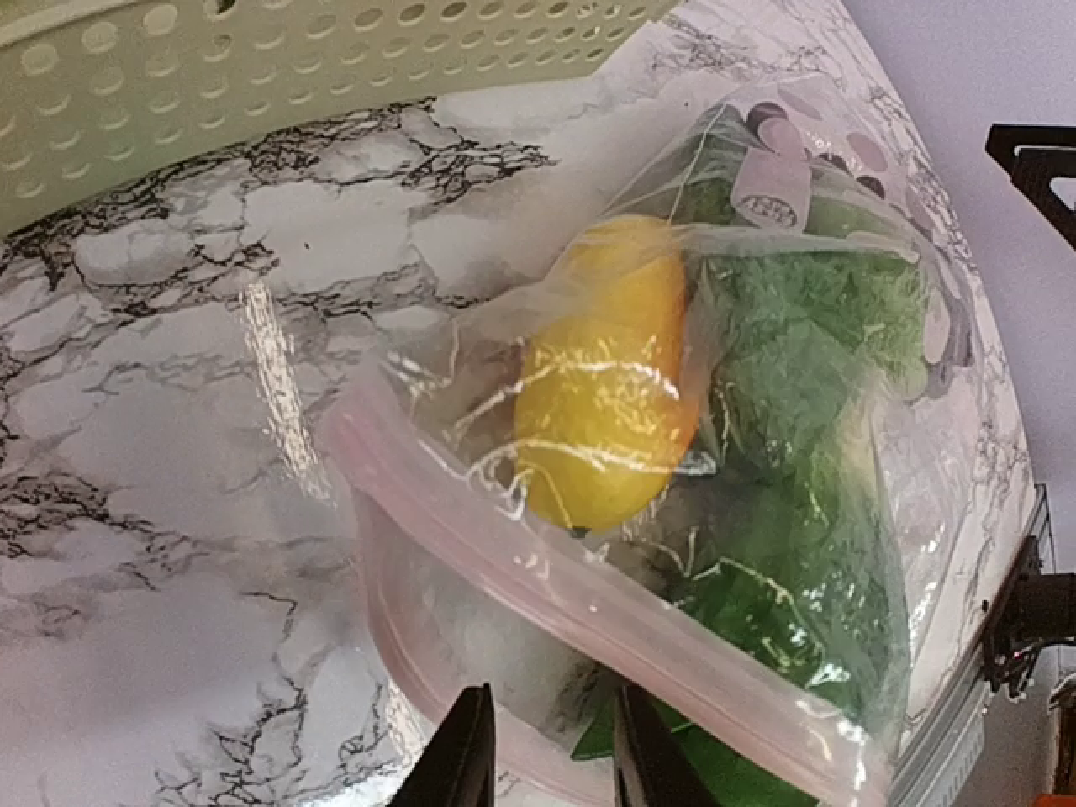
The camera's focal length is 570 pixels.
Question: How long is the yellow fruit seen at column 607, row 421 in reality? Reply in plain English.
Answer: At its longest, the yellow fruit seen at column 607, row 421 measures roughly 0.089 metres.

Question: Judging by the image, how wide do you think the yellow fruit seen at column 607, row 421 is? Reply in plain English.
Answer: The real-world width of the yellow fruit seen at column 607, row 421 is close to 0.044 metres.

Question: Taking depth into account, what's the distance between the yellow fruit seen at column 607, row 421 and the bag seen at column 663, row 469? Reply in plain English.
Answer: Going straight from the yellow fruit seen at column 607, row 421 to the bag seen at column 663, row 469 covers 0.022 metres.

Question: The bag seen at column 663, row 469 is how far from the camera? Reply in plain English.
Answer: The estimated depth of the bag seen at column 663, row 469 from the camera is 0.156 metres.

